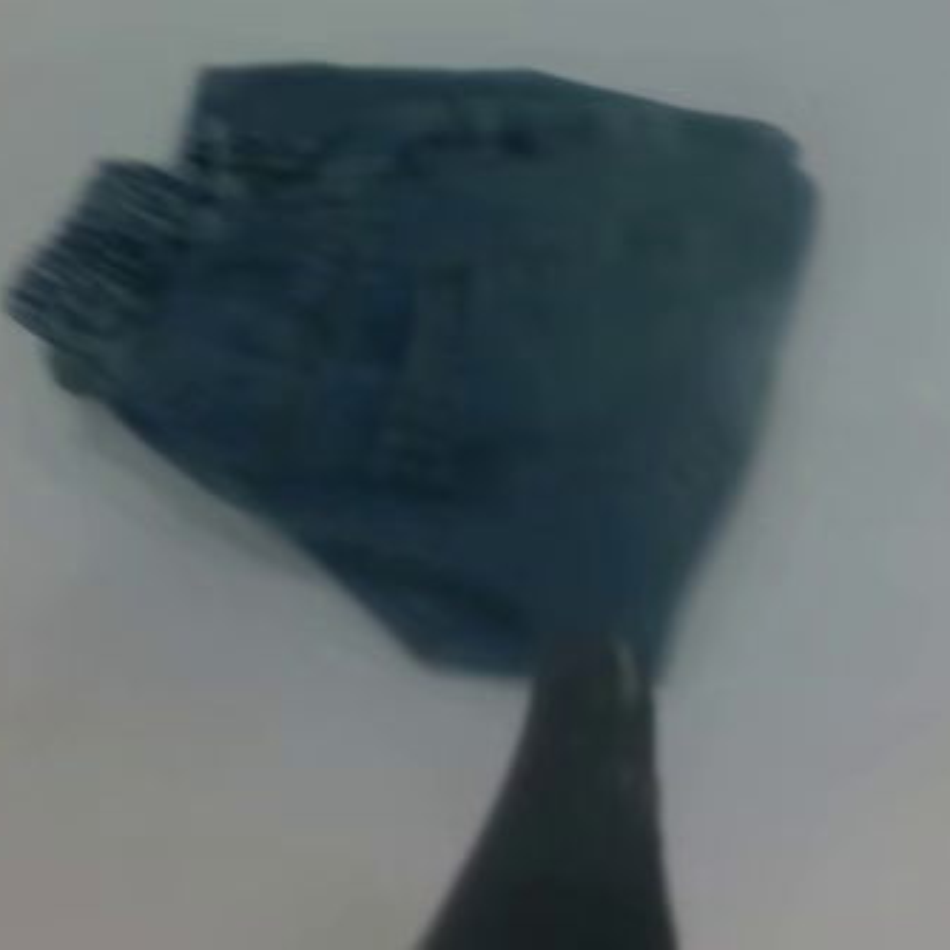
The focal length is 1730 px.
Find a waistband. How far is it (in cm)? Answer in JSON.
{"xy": [98, 271], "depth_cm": 65.1}
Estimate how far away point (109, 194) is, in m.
0.663
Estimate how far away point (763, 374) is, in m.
0.635
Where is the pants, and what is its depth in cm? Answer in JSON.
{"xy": [465, 356], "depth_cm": 62.8}
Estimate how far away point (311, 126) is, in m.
0.716
